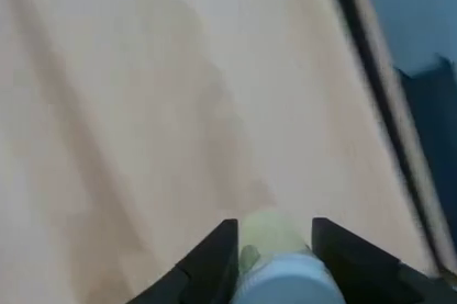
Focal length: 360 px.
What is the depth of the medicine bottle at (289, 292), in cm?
7.4
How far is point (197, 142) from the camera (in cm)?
25.7
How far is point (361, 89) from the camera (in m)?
0.257
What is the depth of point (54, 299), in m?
0.310
